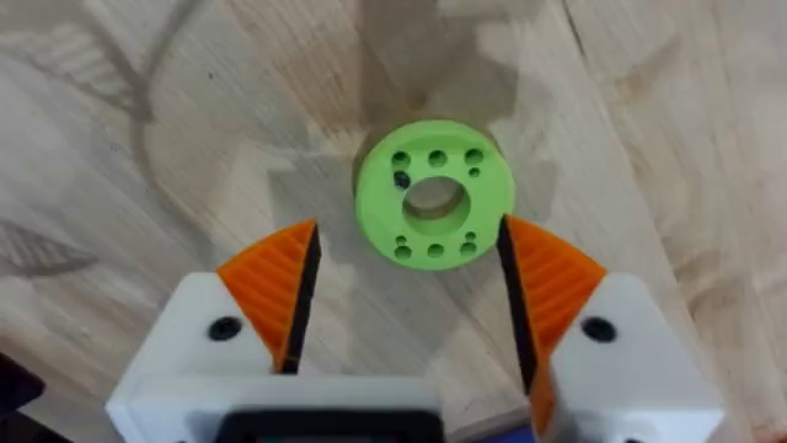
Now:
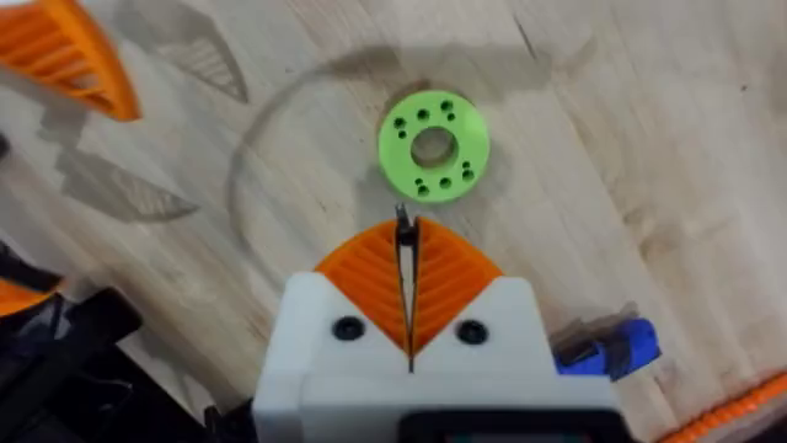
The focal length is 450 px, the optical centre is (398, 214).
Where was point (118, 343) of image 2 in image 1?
[21, 409]
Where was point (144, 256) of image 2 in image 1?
[33, 316]
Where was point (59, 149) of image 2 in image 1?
out of view
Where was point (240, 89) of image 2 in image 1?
[139, 102]
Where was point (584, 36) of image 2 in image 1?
[665, 33]
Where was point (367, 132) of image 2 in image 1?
[334, 164]
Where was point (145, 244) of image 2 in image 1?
[31, 302]
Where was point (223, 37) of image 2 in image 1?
[101, 20]
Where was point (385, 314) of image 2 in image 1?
on the gripper
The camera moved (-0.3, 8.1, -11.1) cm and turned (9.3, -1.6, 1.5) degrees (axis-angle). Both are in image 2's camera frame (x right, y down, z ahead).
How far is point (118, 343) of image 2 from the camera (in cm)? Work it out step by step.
Match in image 1: (21, 409)
Lens distortion: small
Without the rotation = (21, 409) rotated by (-9.3, 1.6, -1.5) degrees = (16, 508)
Disparity in y = 508 - 343 = 165 px
Pixels from centre = 508 - 214 = 294 px
Depth = (focal length * move down - pixels from centre * move ahead) / disparity = (450 * 8.1 - 294 * (-11.1)) / 165 = (3645 - (-3263.4)) / 165 = 6908.4 / 165 = 41.9 cm
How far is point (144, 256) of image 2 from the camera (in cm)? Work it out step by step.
Match in image 1: (33, 316)
Lens distortion: small
Without the rotation = (33, 316) rotated by (-9.3, 1.6, -1.5) degrees = (39, 403)
Disparity in y = 403 - 256 = 147 px
Pixels from centre = 403 - 214 = 189 px
Depth = (focal length * move down - pixels from centre * move ahead) / disparity = (450 * 8.1 - 189 * (-11.1)) / 147 = (3645 - (-2097.9)) / 147 = 5742.9 / 147 = 39.1 cm
